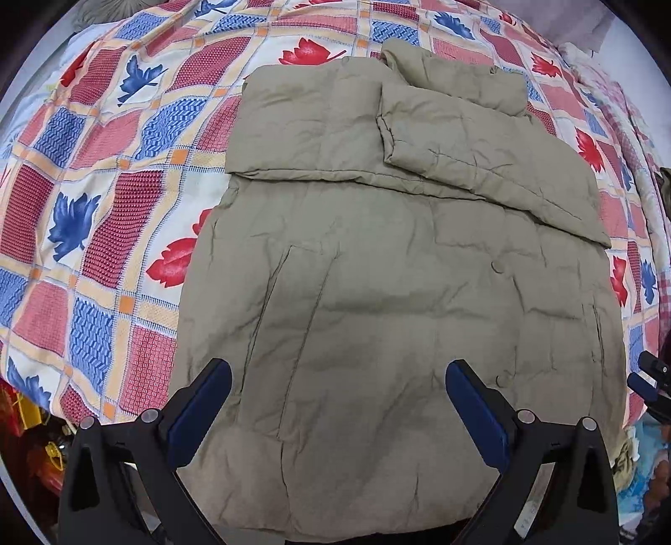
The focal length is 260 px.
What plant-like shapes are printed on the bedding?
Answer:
Red and blue leaves
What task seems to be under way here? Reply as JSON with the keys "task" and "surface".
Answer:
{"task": "folding a jacket", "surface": "bed with a patterned sheet"}
If I'm looking through this camera, how far away is the olive quilted puffer jacket near (377, 293)?
Answer:
192 mm
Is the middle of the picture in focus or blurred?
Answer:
Mostly in focus
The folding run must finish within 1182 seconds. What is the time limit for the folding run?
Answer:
The folding run has a limit of 1182 seconds.
The spot at (542, 263) — depth?
Answer:
219 mm
The spot at (161, 225) vs the spot at (236, 354): how much deeper into the scene is the first?
Answer:
33 mm
